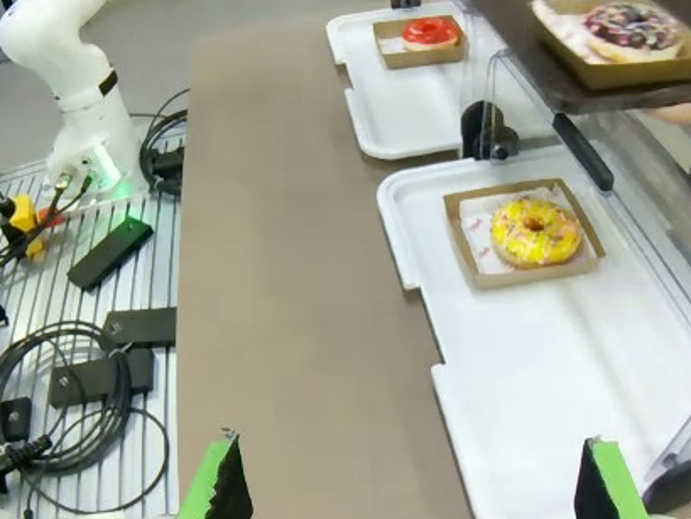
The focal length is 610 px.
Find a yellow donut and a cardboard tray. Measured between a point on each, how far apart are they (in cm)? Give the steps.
Yellow donut: at (534, 234), depth ≈ 62.3 cm
Cardboard tray: at (578, 264), depth ≈ 60.2 cm
Offset in the image plane ≈ 5.2 cm
Depth offset = 62.3 - 60.2 = 2.1 cm
Straight-line distance = √(offset in the image plane² + depth offset²) = √(5.2² + 2.1²) = 5.6 cm
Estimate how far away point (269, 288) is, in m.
0.647
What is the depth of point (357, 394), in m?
0.550
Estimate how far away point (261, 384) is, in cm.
56.5
